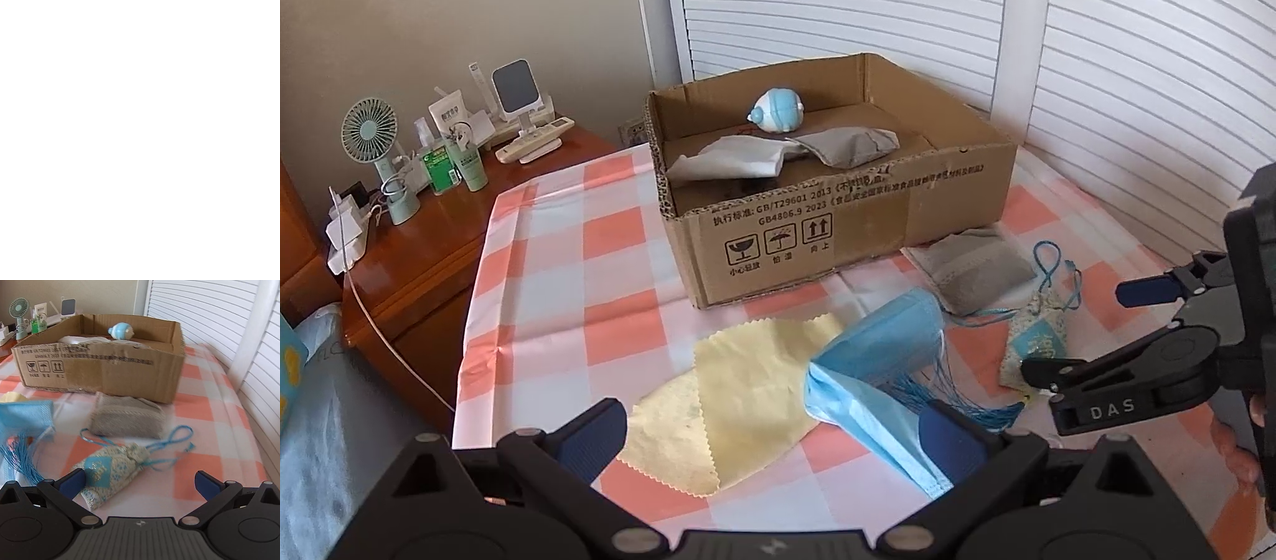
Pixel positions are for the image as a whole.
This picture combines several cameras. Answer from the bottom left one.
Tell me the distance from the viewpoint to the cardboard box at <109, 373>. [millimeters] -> 202 mm.
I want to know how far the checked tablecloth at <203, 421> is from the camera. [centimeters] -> 21.4 cm.
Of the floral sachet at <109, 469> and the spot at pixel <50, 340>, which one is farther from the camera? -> The spot at pixel <50, 340>.
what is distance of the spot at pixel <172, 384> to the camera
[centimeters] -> 20.1 cm.
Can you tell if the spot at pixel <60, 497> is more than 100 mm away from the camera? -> Nope.
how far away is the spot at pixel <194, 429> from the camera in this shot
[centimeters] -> 20.3 cm.
